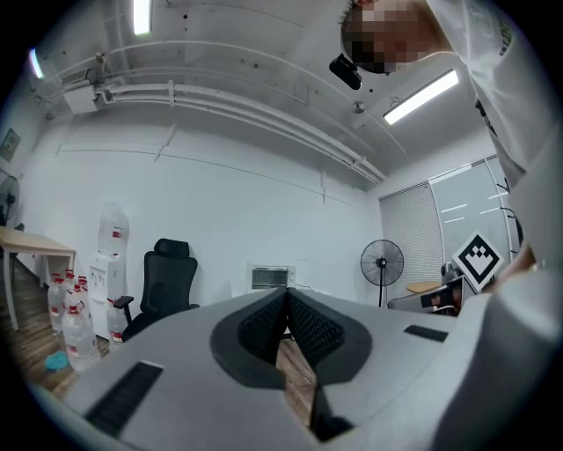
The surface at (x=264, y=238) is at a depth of 1.57 meters.
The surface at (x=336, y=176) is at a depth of 2.45 meters.
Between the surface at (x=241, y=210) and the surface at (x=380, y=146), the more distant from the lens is the surface at (x=380, y=146).
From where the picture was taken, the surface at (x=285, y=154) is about 2.02 meters away.
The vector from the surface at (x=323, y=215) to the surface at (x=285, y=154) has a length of 1.16 meters.
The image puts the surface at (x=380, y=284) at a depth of 1.81 meters.
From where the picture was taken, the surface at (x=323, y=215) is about 2.04 meters away.
